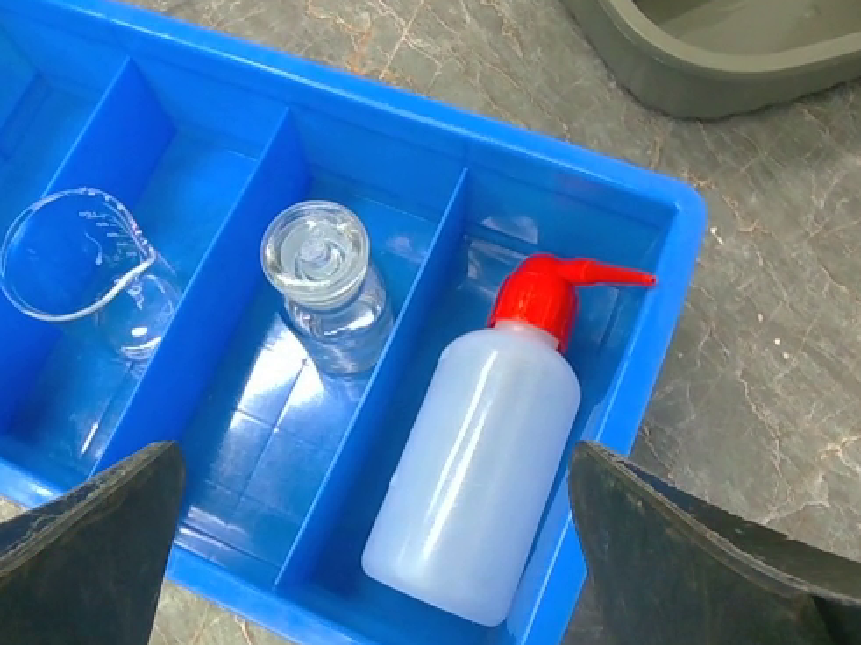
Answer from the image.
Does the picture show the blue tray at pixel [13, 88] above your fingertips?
Yes
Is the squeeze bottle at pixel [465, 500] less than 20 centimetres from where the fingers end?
Yes
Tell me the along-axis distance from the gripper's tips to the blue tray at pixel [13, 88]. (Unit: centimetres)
26.1 centimetres
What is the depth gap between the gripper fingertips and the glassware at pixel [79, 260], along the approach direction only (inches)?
6.6 inches
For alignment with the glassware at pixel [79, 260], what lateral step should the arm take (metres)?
Left: 0.139 metres
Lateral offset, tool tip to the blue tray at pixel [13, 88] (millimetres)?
Left: 188 millimetres
